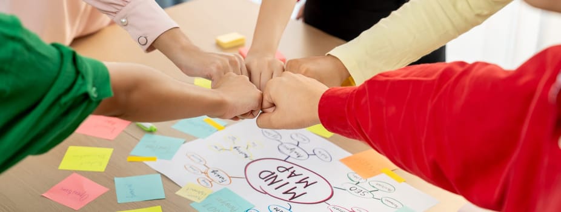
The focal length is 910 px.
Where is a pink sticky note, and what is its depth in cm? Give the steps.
Pixel: (102, 126)
Edge pixels: (76, 129), (129, 123)
Size in the image = √((129 - 76)² + (129 - 123)²) = 53 px
Real size ≈ 8.0 cm
Depth = focal length · real size / size in the image = 910 · 8.0 / 53 = 137.4 cm
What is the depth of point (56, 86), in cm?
92.5
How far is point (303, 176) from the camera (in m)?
1.24
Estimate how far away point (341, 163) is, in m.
1.27
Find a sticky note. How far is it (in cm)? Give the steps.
Pixel: (368, 163)
Edge pixels: (339, 160), (397, 166)
Size in the image = √((397 - 339)² + (166 - 160)²) = 58 px
Real size ≈ 8.1 cm
Depth = focal length · real size / size in the image = 910 · 8.1 / 58 = 127.1 cm
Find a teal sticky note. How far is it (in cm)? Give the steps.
Pixel: (197, 126)
Edge pixels: (171, 126), (225, 125)
Size in the image = √((225 - 171)² + (126 - 125)²) = 54 px
Real size ≈ 7.9 cm
Depth = focal length · real size / size in the image = 910 · 7.9 / 54 = 133.1 cm
